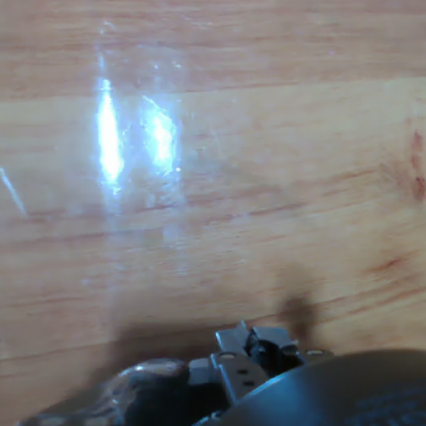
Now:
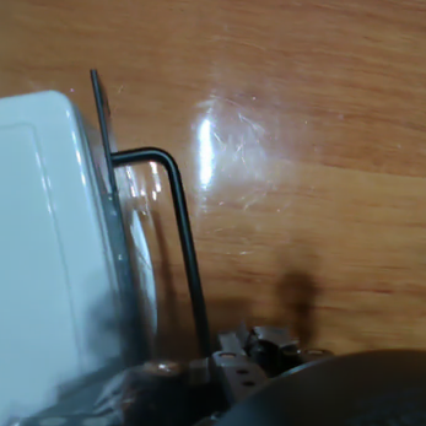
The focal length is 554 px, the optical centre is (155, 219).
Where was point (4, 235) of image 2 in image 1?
out of view
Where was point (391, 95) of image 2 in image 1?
[141, 16]
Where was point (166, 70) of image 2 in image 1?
out of view
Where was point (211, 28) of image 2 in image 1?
out of view
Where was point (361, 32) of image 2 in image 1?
out of view
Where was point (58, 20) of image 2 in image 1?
out of view
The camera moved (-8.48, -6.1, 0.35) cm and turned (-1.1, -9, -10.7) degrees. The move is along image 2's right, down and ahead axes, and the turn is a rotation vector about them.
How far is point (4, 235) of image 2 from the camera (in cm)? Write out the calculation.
In image 1: out of view, so can't triangulate
Estimated depth ≈ 20.2 cm
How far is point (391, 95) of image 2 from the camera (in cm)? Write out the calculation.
In image 1: (141, 16)
Lens distortion: small
With the camera's turn undone = (141, 16) rotated by (1.1, 9, 10.7) degrees = (268, 10)
Shift in x = 268 - 391 = -123 px
Pixels from centre = 268 - 155 = 113 px
Depth = (focal length × move right - pixels from centre × move ahead) / shift = (554 × (-8.48) - 113 × 0.35) / (-123) = (-4697.92 - 39.55) / (-123) = -4737.47 / (-123) = 38.5 cm
